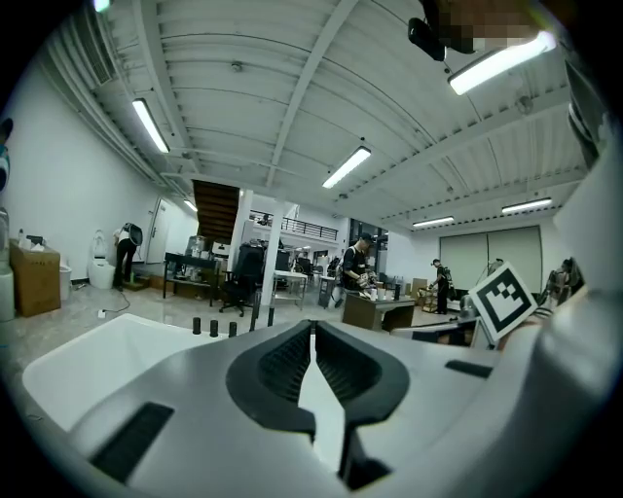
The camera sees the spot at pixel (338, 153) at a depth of 2.25 m.
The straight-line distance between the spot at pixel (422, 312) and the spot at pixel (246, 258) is 5.21 m.
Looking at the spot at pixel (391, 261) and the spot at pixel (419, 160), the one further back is the spot at pixel (391, 261).
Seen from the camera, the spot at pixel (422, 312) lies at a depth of 3.72 m.
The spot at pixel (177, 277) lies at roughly 2.45 m from the camera.
